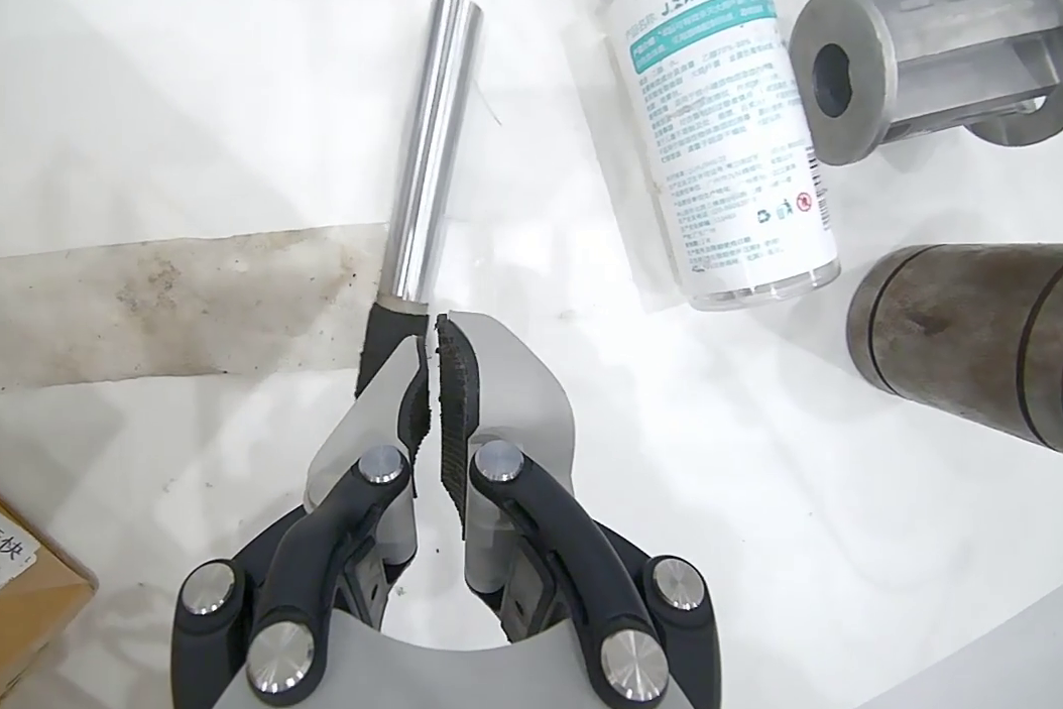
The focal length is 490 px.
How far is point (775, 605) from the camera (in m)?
0.17
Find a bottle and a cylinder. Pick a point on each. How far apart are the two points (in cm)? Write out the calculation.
Bottle: pixel (689, 17), depth ~ 11.4 cm
Cylinder: pixel (881, 69), depth ~ 10.6 cm
Difference across the image ~ 4.7 cm
Depth difference = 11.4 - 10.6 = 0.8 cm
Straight-line distance = sqrt(difference across the image**2 + depth difference**2) = sqrt(4.7**2 + 0.8**2) = 4.8 cm
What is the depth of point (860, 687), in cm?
17.8
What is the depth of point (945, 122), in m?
0.12
